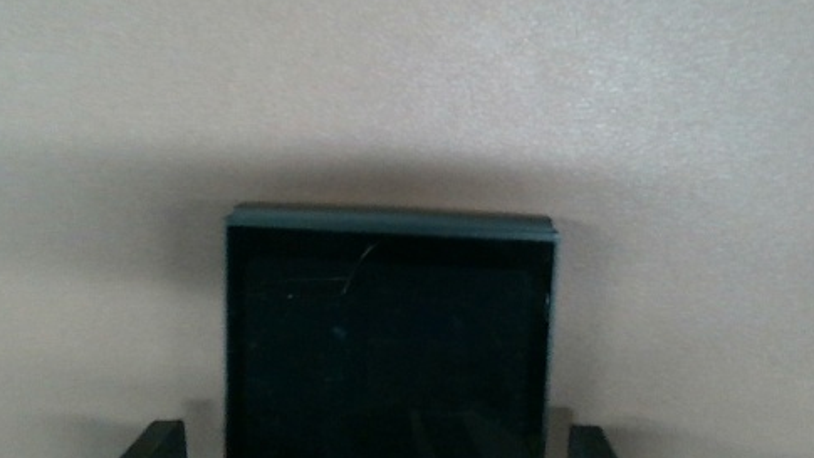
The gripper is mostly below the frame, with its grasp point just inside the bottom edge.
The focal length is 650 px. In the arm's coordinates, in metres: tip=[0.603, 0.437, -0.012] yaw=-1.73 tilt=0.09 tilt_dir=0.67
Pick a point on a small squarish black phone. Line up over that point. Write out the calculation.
Small squarish black phone: pixel (388, 388)
Spot straight below the gripper: (382, 438)
Offset right in the image ≈ 0.005 m
Offset up in the image ≈ 0.021 m
Image right, in the arm's axes = (cos(yaw), sin(yaw)) = (cos(-1.73), sin(-1.73)) = (-0.159, -0.987)
Image up, in the arm's axes = (-sin(yaw), cos(yaw)) = (0.987, -0.159)
Move = offset right * image right + offset up * image up = 0.005 * (-0.159, -0.987) + 0.021 * (0.987, -0.159) = (0.020, -0.008) m
New position = tip + move = (0.603, 0.437) + (0.020, -0.008) = (0.623, 0.429) m
Distance to move = sqrt(0.020^2 + (-0.008)^2) = 0.022 m
Lined up before moving (within 0.02 m)? 0.022 >= 0.02, so no
